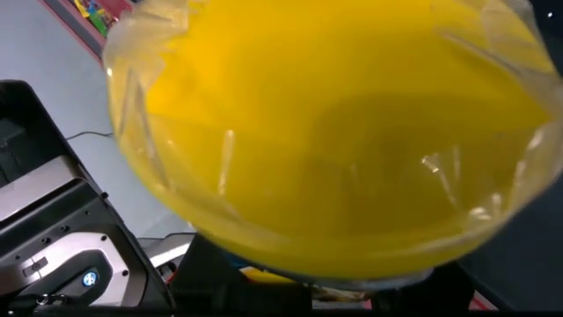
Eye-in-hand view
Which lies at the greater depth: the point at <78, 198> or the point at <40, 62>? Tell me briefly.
the point at <40, 62>
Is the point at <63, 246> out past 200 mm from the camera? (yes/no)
yes
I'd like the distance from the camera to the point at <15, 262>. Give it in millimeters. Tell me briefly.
Roughly 392 mm from the viewpoint.
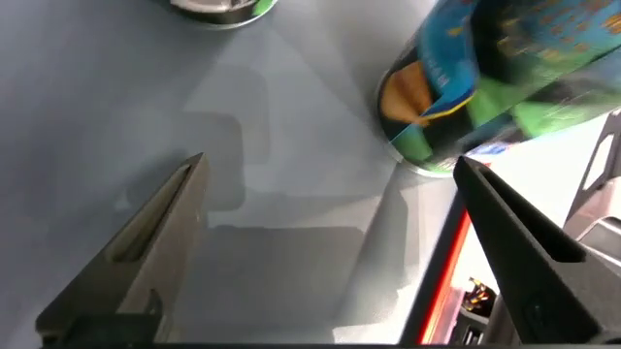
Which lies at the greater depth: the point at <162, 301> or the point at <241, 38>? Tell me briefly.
the point at <241, 38>
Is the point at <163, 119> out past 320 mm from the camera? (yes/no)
no
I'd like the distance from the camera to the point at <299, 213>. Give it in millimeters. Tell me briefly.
Roughly 142 mm from the viewpoint.
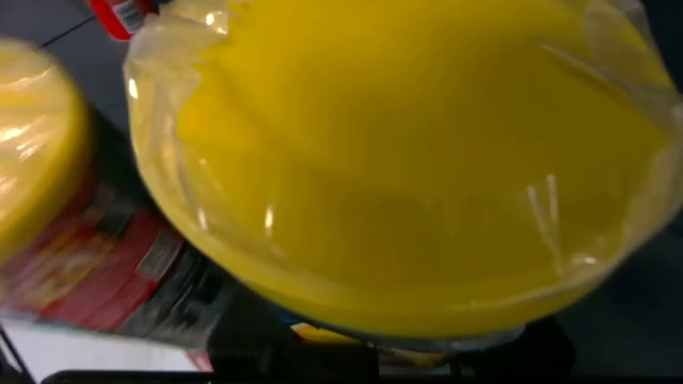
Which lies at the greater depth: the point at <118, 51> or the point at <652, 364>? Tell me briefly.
the point at <118, 51>
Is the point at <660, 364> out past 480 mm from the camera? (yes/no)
no
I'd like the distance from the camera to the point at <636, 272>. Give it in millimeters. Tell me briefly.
Roughly 252 mm from the viewpoint.
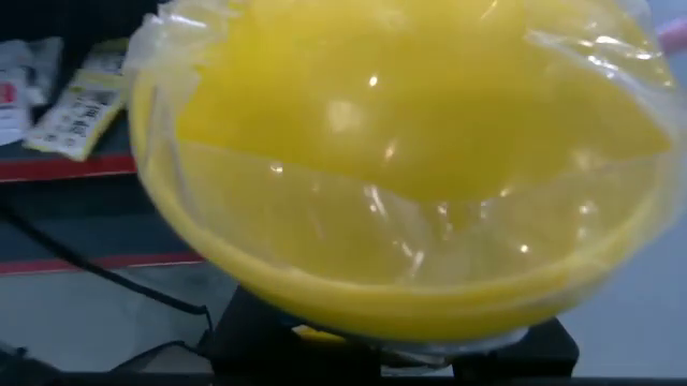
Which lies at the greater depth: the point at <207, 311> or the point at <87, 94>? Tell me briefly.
the point at <207, 311>
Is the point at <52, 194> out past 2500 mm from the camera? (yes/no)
no
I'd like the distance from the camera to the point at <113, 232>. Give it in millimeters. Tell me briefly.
Roughly 1008 mm from the viewpoint.
